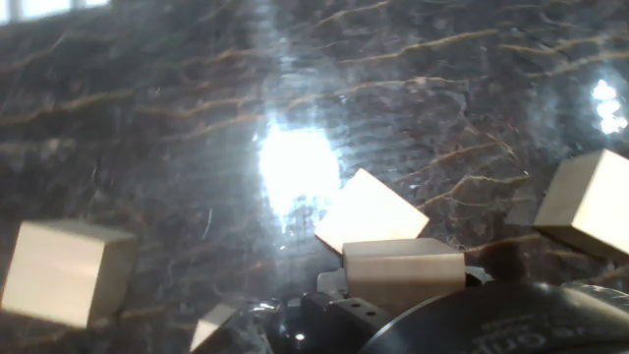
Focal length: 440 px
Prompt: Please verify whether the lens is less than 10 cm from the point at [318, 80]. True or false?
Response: false

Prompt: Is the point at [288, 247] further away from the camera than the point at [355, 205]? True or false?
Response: true

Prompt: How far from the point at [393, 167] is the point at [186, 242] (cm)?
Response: The distance from the point at [186, 242] to the point at [393, 167] is 14.9 cm.

